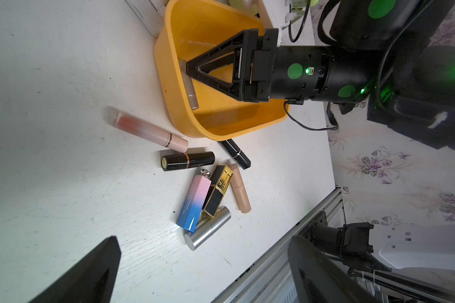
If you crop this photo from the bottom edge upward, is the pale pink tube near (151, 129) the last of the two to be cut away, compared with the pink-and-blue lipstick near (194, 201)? yes
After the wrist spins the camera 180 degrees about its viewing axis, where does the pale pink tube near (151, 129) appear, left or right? right
